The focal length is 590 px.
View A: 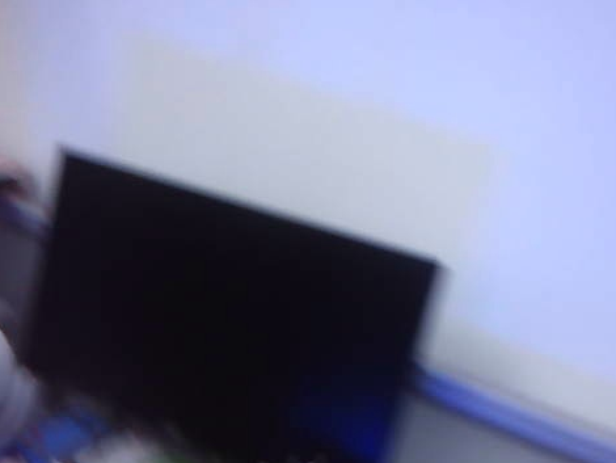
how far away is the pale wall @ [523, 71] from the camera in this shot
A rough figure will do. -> 65 cm
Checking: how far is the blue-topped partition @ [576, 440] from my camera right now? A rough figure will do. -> 65 cm
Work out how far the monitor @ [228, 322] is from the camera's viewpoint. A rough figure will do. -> 72 cm
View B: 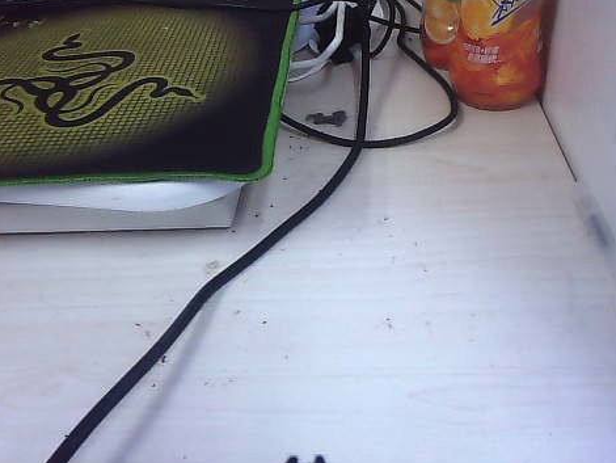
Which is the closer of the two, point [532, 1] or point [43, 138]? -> Point [43, 138]
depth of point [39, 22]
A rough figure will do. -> 44 cm
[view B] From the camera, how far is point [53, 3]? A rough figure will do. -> 47 cm
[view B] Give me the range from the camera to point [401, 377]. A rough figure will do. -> 25 cm
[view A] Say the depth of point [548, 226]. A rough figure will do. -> 66 cm
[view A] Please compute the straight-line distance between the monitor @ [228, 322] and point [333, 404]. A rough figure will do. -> 16 cm
